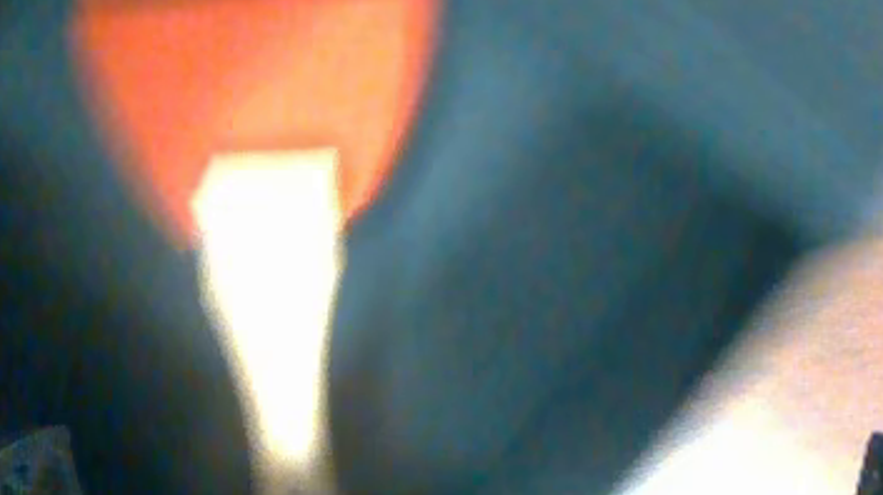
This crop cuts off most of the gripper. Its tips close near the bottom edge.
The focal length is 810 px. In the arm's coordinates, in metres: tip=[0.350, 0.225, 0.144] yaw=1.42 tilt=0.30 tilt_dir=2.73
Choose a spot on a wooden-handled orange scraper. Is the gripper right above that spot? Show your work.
Wooden-handled orange scraper: at (253, 56)
Going straight down, the gripper lands at: (427, 222)
Error right in the picture ≈ -0.050 m
Error up in the picture ≈ 0.049 m
Picture right, in the arm's axes = (cos(yaw), sin(yaw)) = (cos(1.42), sin(1.42)) = (0.150, 0.989)
Picture up, in the arm's axes = (-sin(yaw), cos(yaw)) = (-0.989, 0.150)
Move = error right × picture right + error up × picture up = -0.050 × (0.150, 0.989) + 0.049 × (-0.989, 0.150) = (-0.056, -0.042) m
New position = tip + move = (0.350, 0.225) + (-0.056, -0.042) = (0.294, 0.183) m
Length of the move = √((-0.056)² + (-0.042)²) = 0.070 m
Lined up (within 0.02 m)? 0.070 ≥ 0.02, so no
